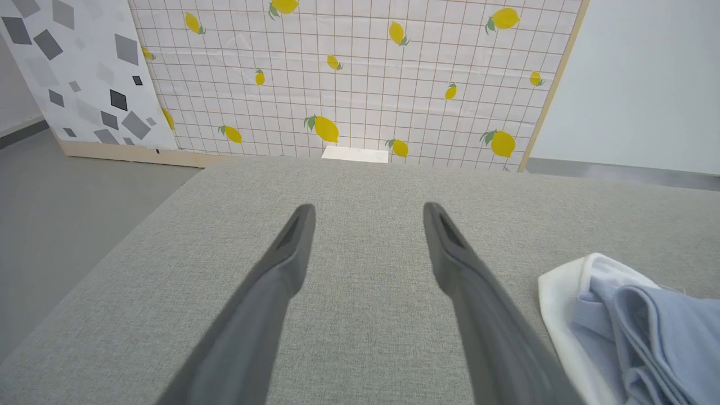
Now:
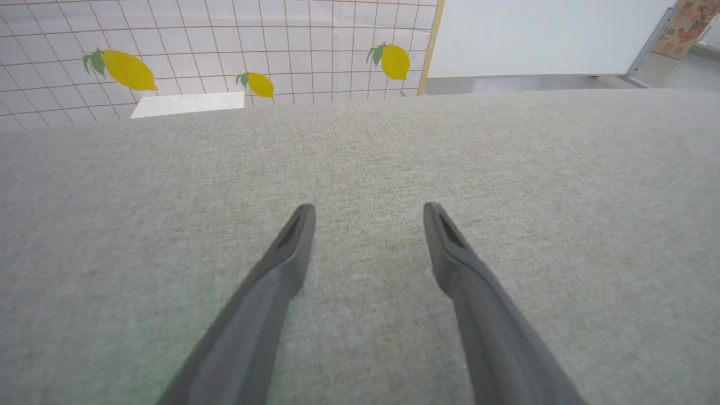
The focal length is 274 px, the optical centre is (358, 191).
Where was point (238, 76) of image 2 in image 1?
[387, 141]
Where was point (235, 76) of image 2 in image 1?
[385, 141]
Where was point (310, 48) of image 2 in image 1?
[440, 128]
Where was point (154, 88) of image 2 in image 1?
[336, 141]
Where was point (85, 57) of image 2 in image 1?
[306, 118]
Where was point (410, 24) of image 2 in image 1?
[519, 118]
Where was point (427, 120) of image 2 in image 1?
[511, 183]
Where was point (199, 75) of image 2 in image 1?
[364, 137]
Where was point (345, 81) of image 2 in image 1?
[459, 153]
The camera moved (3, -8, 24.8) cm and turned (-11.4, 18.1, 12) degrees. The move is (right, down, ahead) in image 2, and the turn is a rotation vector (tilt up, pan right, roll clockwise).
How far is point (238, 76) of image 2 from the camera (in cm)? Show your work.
Match in image 1: (387, 141)
Lens distortion: small
Without the rotation = (387, 141) rotated by (11.4, -18.1, -12) degrees = (281, 84)
Parallax in x = 281 - 238 = 43 px
Pixels from centre = 281 - 358 = -77 px
Depth = (focal length * move right - pixels from centre * move ahead) / parallax = (274 * 3 - (-77) * 24.8) / 43 = (822 - (-1909.6)) / 43 = 2731.6 / 43 = 63.5 cm
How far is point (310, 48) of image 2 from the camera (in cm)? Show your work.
Match in image 1: (440, 128)
Lens distortion: small
Without the rotation = (440, 128) rotated by (11.4, -18.1, -12) degrees = (333, 63)
Parallax in x = 333 - 310 = 23 px
Pixels from centre = 333 - 358 = -25 px
Depth = (focal length * move right - pixels from centre * move ahead) / parallax = (274 * 3 - (-25) * 24.8) / 23 = (822 - (-620)) / 23 = 1442 / 23 = 62.7 cm
